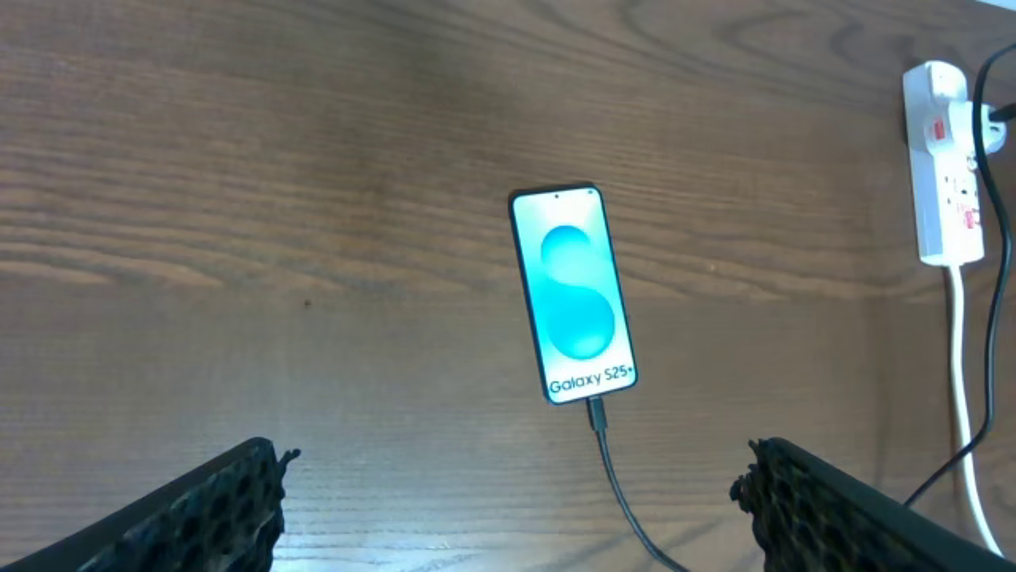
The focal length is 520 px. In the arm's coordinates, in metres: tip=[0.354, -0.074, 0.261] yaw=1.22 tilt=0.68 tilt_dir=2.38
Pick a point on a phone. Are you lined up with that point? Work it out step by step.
Phone: at (559, 213)
Going straight down, the gripper lands at: (386, 394)
Offset right in the image ≈ 0.120 m
Offset up in the image ≈ 0.134 m
Image right, in the arm's axes = (cos(yaw), sin(yaw)) = (cos(1.22), sin(1.22)) = (0.344, 0.939)
Image up, in the arm's axes = (-sin(yaw), cos(yaw)) = (-0.939, 0.344)
Move = offset right * image right + offset up * image up = 0.120 * (0.344, 0.939) + 0.134 * (-0.939, 0.344) = (-0.085, 0.159) m
Goal = tip + move = (0.354, -0.074) + (-0.085, 0.159) = (0.269, 0.085) m
Length of the move = sqrt((-0.085)^2 + 0.159^2) = 0.180 m
Lined up (within 0.02 m)? 0.180 >= 0.02, so no
